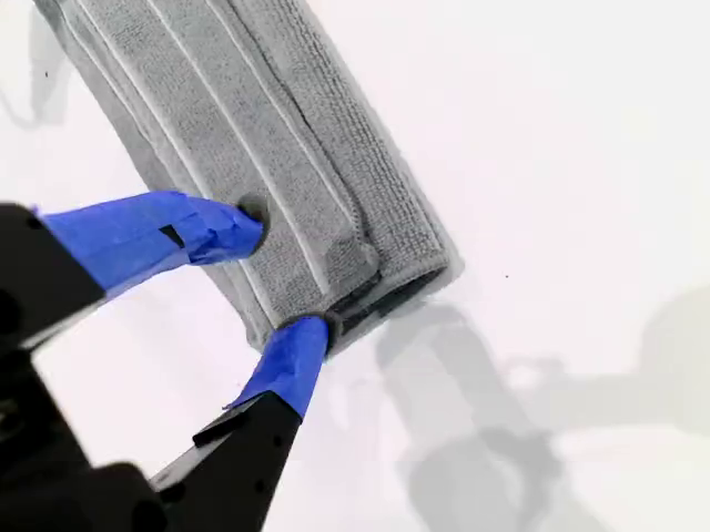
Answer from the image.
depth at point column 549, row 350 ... 6.8 in.
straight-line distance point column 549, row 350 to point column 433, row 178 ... 2.8 in.
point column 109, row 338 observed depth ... 12.9 in.
